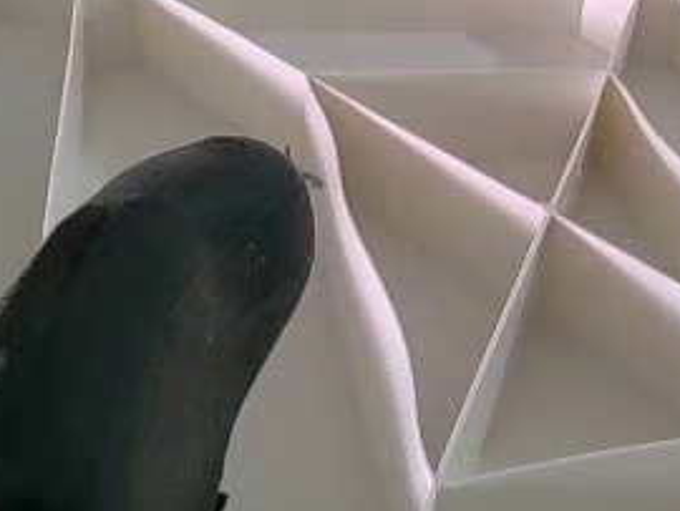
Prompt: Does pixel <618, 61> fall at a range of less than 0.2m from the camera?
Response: No

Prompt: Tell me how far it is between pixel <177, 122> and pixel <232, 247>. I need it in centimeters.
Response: I get 25.7cm.

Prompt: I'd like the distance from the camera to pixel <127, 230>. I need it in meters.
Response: About 0.077m.

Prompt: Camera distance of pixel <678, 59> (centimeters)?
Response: Roughly 39.7cm.

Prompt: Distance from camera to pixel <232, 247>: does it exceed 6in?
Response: No

